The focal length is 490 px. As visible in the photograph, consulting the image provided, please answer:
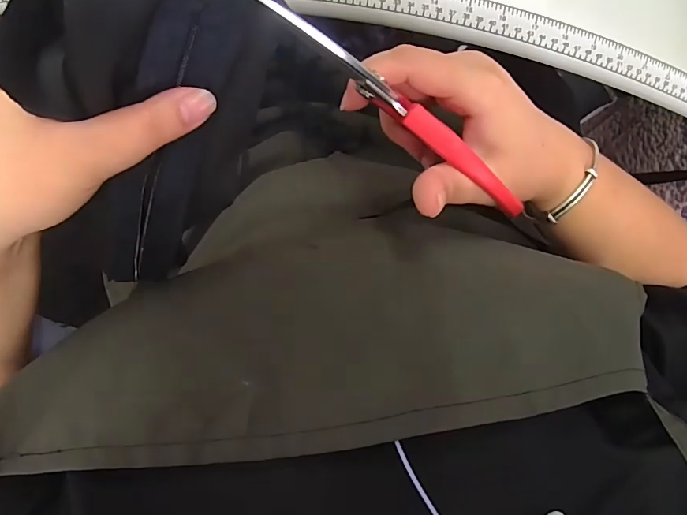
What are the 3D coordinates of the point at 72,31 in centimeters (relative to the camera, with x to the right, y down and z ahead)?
(-8.3, -7.4, 12.5)

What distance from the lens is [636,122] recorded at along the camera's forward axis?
0.85m

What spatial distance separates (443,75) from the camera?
0.21m

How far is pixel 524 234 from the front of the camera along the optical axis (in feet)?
1.12

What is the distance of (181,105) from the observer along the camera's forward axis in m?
0.17

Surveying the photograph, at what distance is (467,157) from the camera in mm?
218

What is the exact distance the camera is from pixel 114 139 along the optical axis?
15.6 centimetres

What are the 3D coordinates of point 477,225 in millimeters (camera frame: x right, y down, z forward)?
(96, -23, 339)

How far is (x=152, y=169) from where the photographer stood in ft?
0.62

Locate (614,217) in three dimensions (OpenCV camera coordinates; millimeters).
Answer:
(172, -25, 271)

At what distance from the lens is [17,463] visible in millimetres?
163

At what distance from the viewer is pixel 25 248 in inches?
7.37
